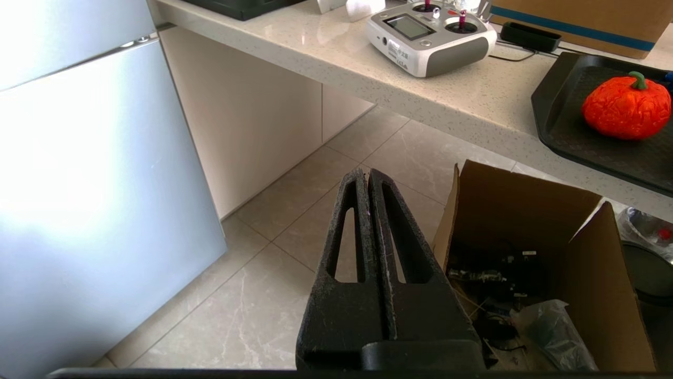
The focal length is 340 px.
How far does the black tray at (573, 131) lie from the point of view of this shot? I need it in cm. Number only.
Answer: 41.8
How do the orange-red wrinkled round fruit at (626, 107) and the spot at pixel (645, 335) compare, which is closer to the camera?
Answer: orange-red wrinkled round fruit at (626, 107)
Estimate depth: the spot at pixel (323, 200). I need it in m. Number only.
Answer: 1.432
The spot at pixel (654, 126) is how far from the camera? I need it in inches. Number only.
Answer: 15.0
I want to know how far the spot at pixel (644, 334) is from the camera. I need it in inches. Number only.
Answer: 27.8
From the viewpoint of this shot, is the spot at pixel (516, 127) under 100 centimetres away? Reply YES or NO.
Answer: YES
